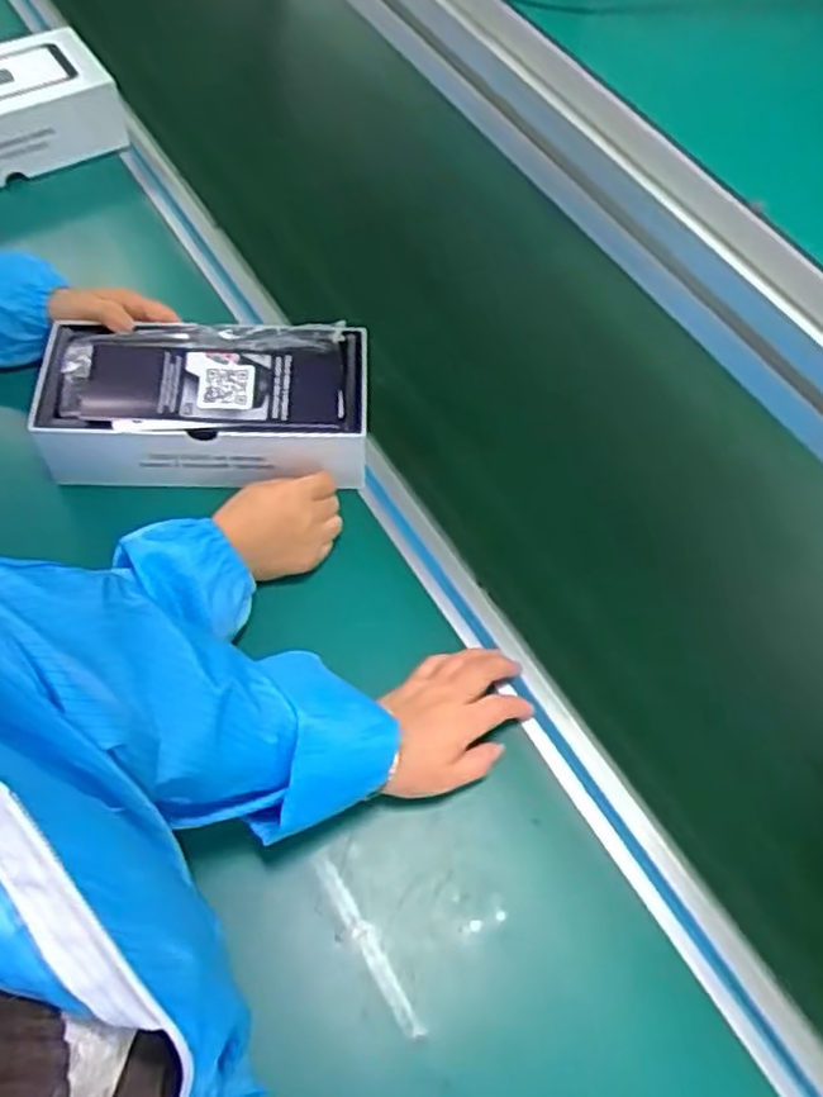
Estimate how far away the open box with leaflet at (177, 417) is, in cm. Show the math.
Edges: (29, 409), (366, 409)
Physical span ≈ 27.9 cm
Span in pixels = 366 - 29 = 337 px
Focal length ≈ 850 px
Depth = focal length × physical span / span in pixels = 850 × 27.9 / 337 = 70.4 cm
